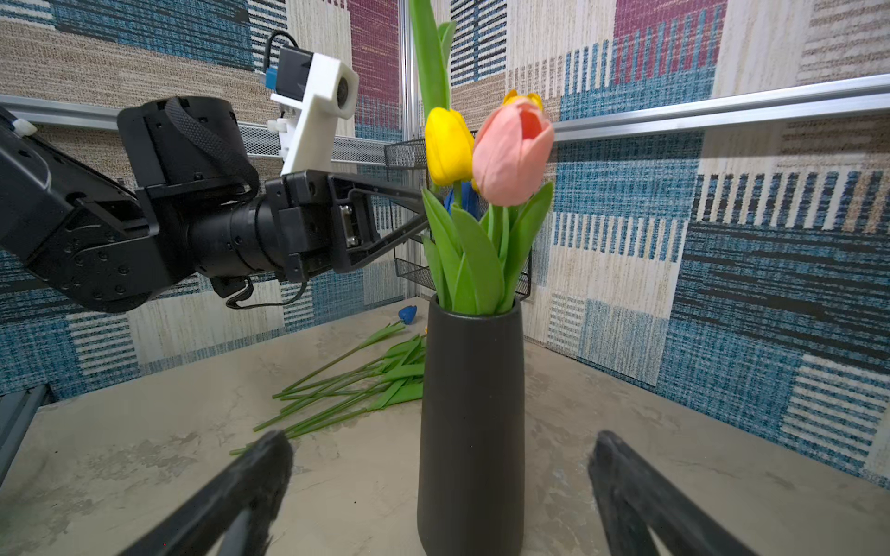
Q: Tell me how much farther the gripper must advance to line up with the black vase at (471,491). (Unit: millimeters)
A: Approx. 78mm.
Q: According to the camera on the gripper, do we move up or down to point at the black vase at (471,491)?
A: That's a move down.
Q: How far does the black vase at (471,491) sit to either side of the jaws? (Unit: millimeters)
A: It's 25mm right.
